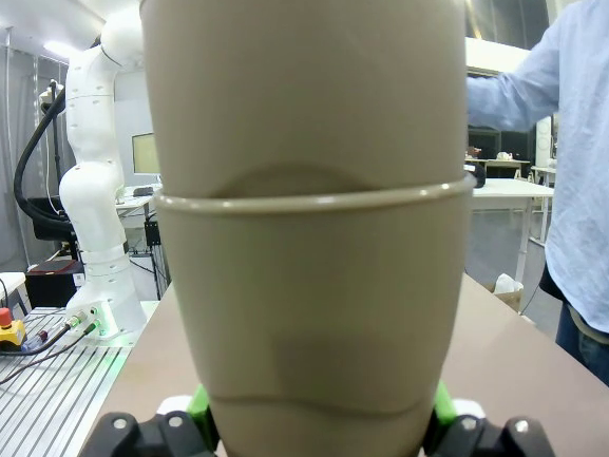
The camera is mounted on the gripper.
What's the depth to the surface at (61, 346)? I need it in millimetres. I'd say 710 mm.
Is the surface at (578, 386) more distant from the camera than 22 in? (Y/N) N.
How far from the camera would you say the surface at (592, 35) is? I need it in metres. Depth: 0.41 m.
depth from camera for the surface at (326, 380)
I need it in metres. It's 0.08 m away.
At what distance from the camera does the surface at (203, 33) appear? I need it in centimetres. I'd say 6 cm.
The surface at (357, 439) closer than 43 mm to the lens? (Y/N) N.
